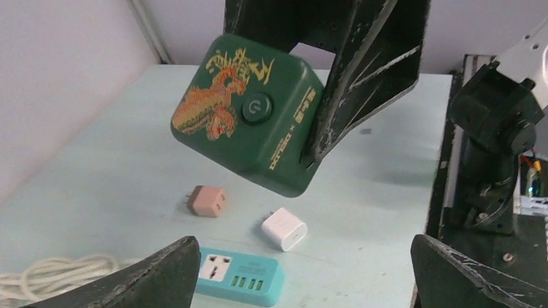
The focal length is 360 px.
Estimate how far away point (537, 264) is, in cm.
39.6
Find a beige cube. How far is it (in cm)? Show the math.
Position in the image: (206, 201)
Opposite edges: (189, 199), (225, 203)
Apparent span = sqrt((225 - 189)^2 + (203 - 199)^2) = 36 px
True span ≈ 5.2 cm
Depth = focal length * true span / apparent span = 360 * 5.2 / 36 = 52.0 cm
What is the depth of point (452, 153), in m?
0.53
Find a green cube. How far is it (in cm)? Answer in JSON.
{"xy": [245, 111], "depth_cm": 15.0}
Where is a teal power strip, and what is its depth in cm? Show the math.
Position in the image: (241, 278)
Opposite edges: (236, 301), (243, 254)
Apparent span = sqrt((243 - 236)^2 + (301 - 254)^2) = 48 px
True span ≈ 5.5 cm
Depth = focal length * true span / apparent span = 360 * 5.5 / 48 = 41.2 cm
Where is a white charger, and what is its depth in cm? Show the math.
Position in the image: (285, 228)
Opposite edges: (271, 214), (298, 241)
Apparent span = sqrt((298 - 271)^2 + (241 - 214)^2) = 38 px
True span ≈ 5.0 cm
Depth = focal length * true span / apparent span = 360 * 5.0 / 38 = 47.4 cm
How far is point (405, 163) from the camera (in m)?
0.54
